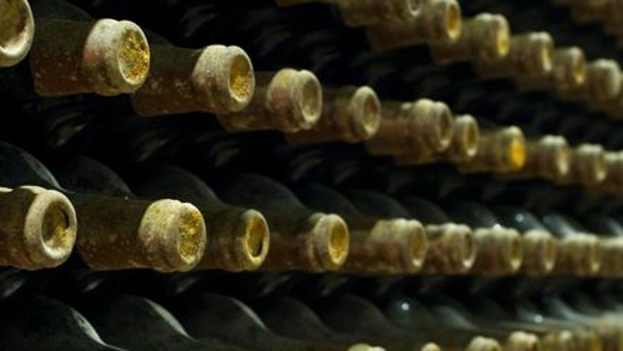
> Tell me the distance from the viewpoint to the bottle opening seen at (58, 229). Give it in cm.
About 72.0 cm
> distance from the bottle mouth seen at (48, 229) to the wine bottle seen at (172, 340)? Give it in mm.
About 145 mm
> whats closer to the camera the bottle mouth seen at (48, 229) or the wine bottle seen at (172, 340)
The bottle mouth
